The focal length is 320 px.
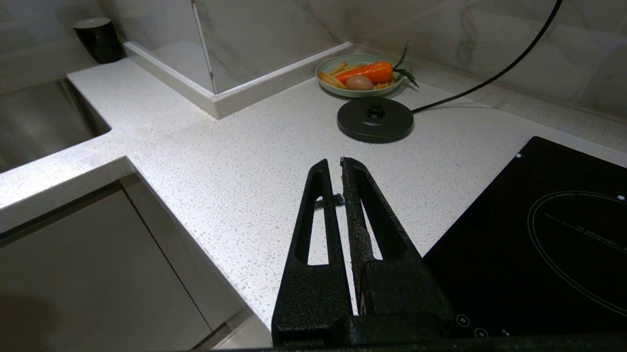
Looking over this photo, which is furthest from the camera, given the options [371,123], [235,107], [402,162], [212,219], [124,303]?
[124,303]

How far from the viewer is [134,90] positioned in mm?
708

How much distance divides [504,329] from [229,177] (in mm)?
385

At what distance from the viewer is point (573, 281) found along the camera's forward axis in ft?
1.084

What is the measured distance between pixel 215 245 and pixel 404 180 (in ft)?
0.894

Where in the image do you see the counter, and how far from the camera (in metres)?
(220, 161), 0.506 metres

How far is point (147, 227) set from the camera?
25.43 inches

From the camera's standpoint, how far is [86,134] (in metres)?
0.877

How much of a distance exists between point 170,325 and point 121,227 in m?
0.380

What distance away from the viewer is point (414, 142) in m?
0.526

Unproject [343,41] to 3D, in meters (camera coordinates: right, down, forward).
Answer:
(0.068, -0.335, 0.769)

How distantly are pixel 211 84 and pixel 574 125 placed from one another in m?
0.636

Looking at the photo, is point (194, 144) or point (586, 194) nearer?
point (586, 194)

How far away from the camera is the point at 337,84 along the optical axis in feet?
2.150

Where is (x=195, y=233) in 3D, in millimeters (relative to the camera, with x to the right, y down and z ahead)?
(-152, 71, 399)

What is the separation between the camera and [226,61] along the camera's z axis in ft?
1.883

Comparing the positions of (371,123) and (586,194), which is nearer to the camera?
(586,194)

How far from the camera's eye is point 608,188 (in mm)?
433
